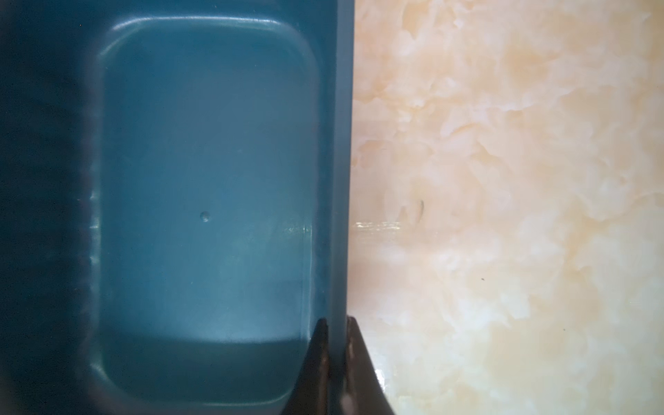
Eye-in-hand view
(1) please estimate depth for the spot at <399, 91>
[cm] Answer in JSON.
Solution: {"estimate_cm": 14.1}
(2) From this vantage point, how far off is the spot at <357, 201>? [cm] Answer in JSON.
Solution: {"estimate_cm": 14.1}
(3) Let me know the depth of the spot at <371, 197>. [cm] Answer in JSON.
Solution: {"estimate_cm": 14.1}
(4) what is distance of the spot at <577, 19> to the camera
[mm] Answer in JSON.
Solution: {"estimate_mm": 142}
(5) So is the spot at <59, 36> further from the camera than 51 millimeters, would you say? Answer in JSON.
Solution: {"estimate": true}
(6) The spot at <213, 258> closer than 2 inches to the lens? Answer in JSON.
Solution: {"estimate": false}
